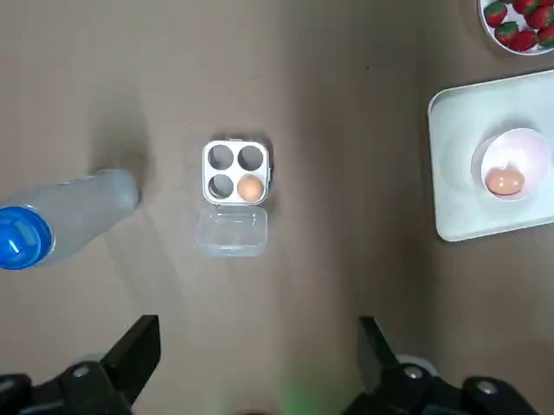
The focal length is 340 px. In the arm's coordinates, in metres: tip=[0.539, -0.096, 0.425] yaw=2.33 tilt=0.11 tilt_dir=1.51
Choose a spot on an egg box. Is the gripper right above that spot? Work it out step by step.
Egg box: at (231, 229)
Going straight down, the gripper lands at: (259, 194)
Gap right in the picture ≈ -0.042 m
Gap up in the picture ≈ -0.048 m
Picture right, in the arm's axes = (cos(yaw), sin(yaw)) = (cos(2.33), sin(2.33)) = (-0.688, 0.725)
Picture up, in the arm's axes = (-sin(yaw), cos(yaw)) = (-0.725, -0.688)
Move = gap right × picture right + gap up × picture up = -0.042 × (-0.688, 0.725) + (-0.048) × (-0.725, -0.688) = (0.064, 0.003) m
Target = tip + move = (0.539, -0.096) + (0.064, 0.003) = (0.603, -0.093) m
Distance to move = √(0.064² + 0.003²) = 0.064 m
Lined up (within 0.02 m)? 0.064 ≥ 0.02, so no
